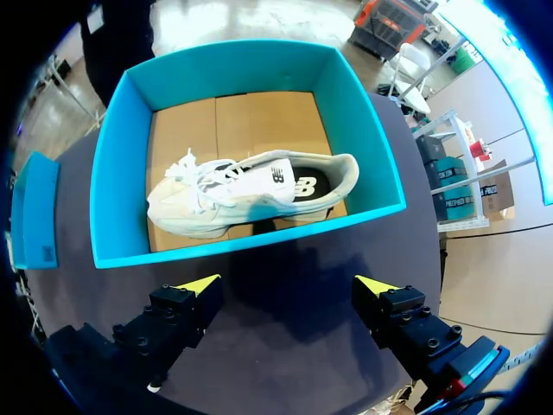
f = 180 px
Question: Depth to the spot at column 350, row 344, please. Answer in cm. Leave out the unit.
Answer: 29.3

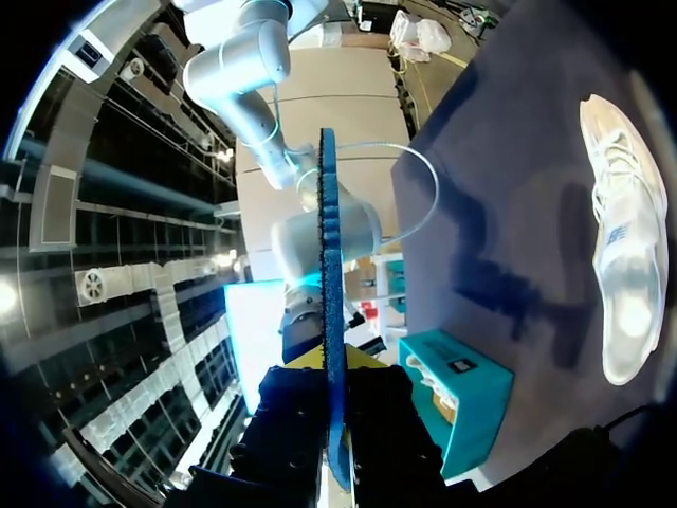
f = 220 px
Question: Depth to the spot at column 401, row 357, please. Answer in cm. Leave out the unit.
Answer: 63.1

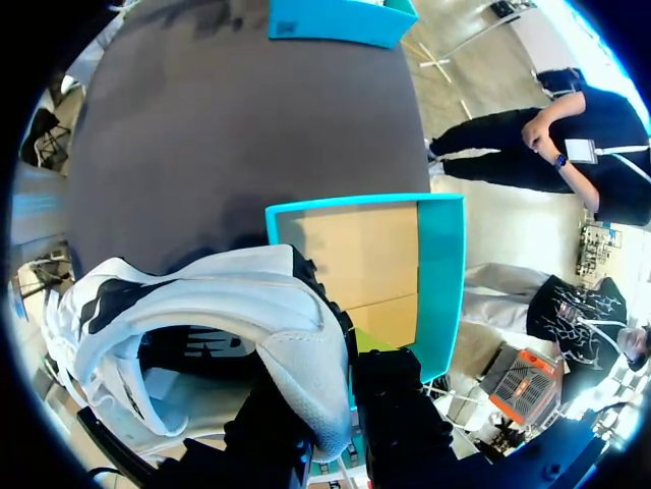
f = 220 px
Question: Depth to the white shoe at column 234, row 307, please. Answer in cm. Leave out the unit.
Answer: 7.5

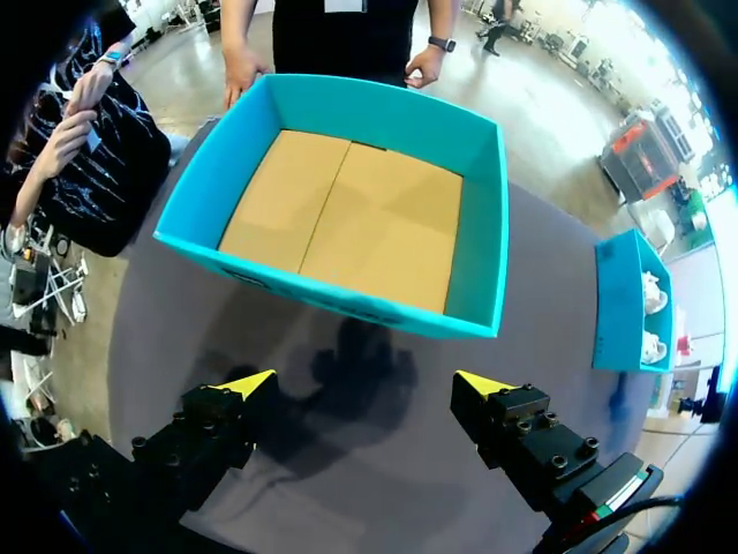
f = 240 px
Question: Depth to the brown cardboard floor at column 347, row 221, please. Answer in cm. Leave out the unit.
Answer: 35.4

